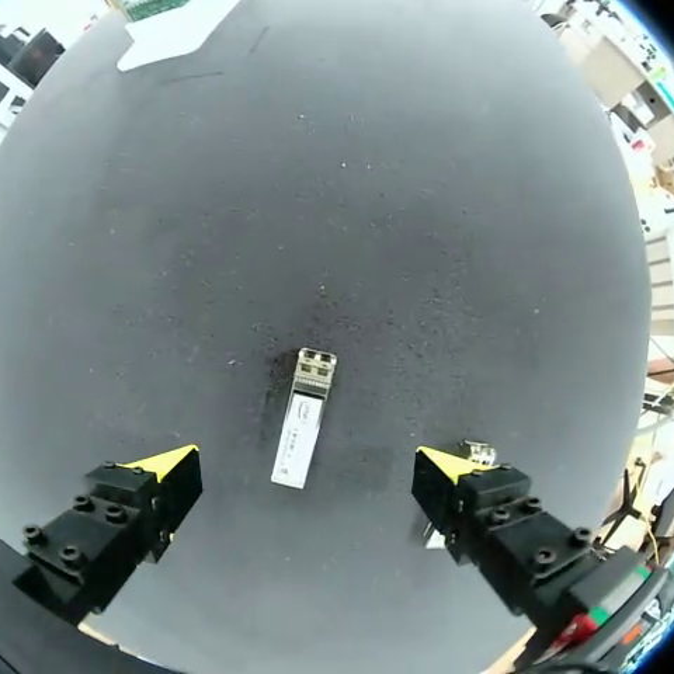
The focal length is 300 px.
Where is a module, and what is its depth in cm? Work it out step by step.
Pixel: (304, 419)
Edges: (285, 414), (320, 422)
Apparent size = √((320 − 285)² + (422 − 414)²) = 36 px
Actual size ≈ 1.4 cm
Distance = focal length × actual size / apparent size = 300 × 1.4 / 36 = 11.7 cm
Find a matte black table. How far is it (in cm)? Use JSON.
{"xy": [334, 184], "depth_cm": 11.9}
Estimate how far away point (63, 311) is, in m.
0.127
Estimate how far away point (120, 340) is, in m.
0.125
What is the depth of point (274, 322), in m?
0.121
